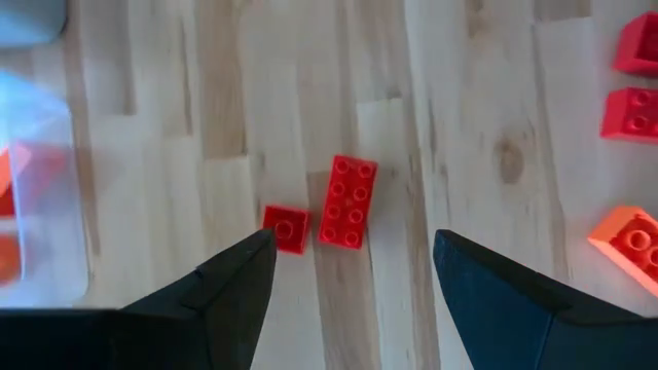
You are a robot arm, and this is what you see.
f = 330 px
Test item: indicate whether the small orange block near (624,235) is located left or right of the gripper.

right

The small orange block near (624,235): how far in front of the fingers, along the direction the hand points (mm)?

about 98 mm

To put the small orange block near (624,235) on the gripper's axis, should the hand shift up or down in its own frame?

down

